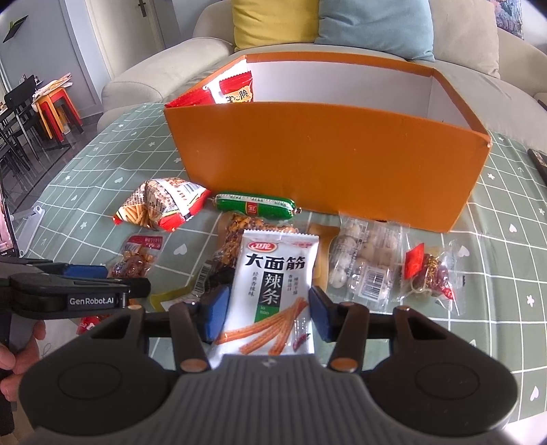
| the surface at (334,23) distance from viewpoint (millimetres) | 671 |
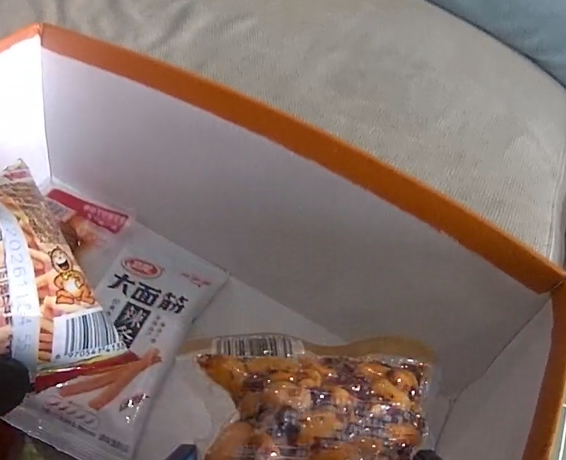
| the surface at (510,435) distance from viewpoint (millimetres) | 162 |
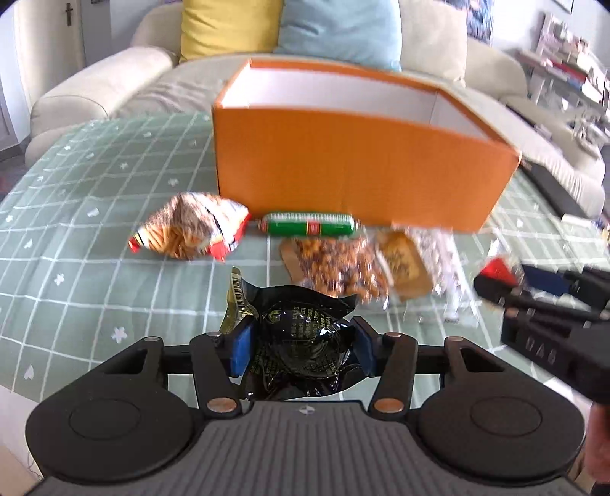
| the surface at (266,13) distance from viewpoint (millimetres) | 727 |
